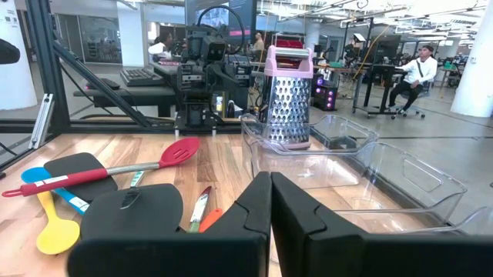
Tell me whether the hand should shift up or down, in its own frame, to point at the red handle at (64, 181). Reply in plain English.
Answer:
For pointing at the red handle at (64, 181), the required vertical shift in gripper coordinates is down.
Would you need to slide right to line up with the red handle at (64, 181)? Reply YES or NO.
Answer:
NO
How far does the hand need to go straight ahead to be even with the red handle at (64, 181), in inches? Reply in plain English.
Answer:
The along-axis distance from the fingertips to the red handle at (64, 181) works out to 9.3 inches.
